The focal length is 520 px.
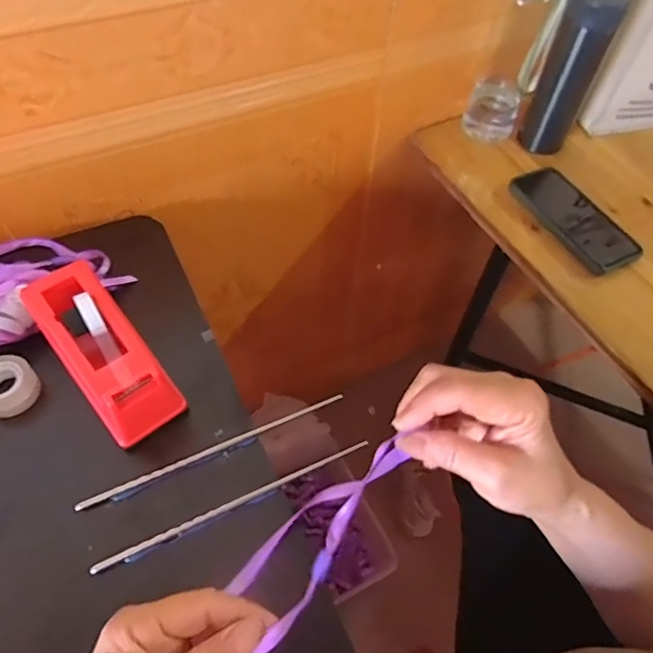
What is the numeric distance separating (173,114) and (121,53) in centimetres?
7.8

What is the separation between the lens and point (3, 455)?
456mm

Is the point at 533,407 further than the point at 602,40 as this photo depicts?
No

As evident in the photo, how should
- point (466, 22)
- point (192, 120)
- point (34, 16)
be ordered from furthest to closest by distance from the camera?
point (466, 22), point (192, 120), point (34, 16)

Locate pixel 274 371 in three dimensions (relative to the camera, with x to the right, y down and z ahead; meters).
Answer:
(-0.119, 0.102, 1.186)

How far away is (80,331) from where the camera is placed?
422 mm

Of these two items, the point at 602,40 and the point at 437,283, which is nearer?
the point at 602,40

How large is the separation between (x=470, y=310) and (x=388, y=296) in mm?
188

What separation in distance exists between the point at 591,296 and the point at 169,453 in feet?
1.513

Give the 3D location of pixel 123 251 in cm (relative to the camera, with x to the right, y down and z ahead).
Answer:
(-21.7, -8.1, 55.6)

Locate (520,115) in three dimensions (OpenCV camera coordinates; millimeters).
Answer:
(267, -290, 712)

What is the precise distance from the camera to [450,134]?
729 mm

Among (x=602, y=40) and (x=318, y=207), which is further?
(x=318, y=207)

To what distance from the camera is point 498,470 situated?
0.976 feet

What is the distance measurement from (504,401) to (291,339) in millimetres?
878

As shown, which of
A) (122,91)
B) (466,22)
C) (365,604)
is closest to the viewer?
(122,91)

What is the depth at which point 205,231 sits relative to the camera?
70.4cm

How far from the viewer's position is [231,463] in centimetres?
42.0

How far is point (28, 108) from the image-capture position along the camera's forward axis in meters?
0.474

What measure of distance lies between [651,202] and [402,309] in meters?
0.632

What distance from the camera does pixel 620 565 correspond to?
13.12 inches

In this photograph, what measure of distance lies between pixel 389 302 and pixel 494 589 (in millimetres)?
676

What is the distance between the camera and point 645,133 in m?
0.725
